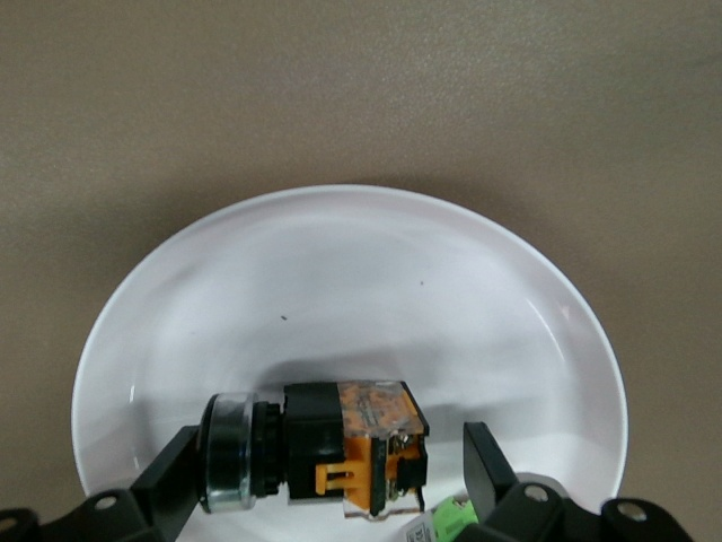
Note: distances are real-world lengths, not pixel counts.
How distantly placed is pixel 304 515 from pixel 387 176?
0.136 metres

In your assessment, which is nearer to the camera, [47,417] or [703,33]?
[703,33]

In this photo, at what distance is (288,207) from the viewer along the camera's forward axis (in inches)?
5.25

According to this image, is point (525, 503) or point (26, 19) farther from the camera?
point (26, 19)

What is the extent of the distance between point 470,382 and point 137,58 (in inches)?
6.00

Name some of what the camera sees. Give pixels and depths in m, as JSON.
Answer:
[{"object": "orange switch", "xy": [327, 446], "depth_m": 0.126}]

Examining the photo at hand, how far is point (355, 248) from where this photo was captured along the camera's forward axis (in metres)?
0.142

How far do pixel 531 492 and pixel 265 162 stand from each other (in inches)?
4.69

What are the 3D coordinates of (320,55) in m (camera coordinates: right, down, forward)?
(-0.013, -0.065, 0.131)

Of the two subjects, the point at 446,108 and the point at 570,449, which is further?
the point at 570,449

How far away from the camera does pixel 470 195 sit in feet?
0.466

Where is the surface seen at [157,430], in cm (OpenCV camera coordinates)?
(-7.7, 5.9, 16.3)

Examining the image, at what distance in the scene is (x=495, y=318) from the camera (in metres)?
0.149

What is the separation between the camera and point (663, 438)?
6.49 inches

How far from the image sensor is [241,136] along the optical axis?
13.8 centimetres

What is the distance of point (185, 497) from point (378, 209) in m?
0.106

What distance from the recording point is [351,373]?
158mm

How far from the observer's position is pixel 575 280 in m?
0.149
